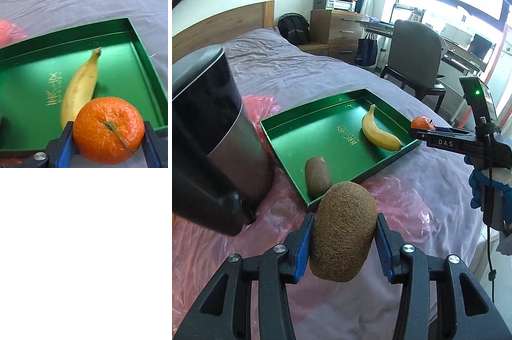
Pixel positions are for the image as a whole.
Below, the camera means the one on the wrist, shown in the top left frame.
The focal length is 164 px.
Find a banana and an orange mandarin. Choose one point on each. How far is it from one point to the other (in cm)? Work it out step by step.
Banana: pixel (79, 87), depth ≈ 20.5 cm
Orange mandarin: pixel (109, 130), depth ≈ 9.2 cm
Difference in the image plane ≈ 4.2 cm
Depth difference = 20.5 − 9.2 = 11.3 cm
Straight-line distance = √(difference in the image plane² + depth difference²) = √(4.2² + 11.3²) = 12.1 cm
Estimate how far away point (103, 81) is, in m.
0.240
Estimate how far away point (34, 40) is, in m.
0.287
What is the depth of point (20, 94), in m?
0.241
